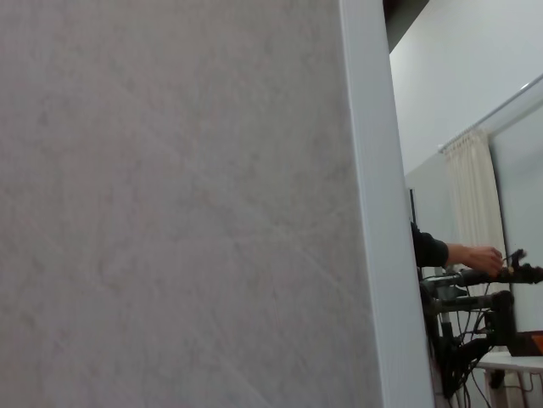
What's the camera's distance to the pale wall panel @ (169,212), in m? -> Approximately 0.597 metres.
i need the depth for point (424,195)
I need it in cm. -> 389.6 centimetres.
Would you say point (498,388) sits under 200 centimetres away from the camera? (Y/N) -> N
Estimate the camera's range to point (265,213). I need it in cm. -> Maybe 61.8 centimetres.
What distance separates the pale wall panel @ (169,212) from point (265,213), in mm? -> Just about 114 millimetres.
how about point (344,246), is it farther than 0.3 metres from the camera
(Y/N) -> Y
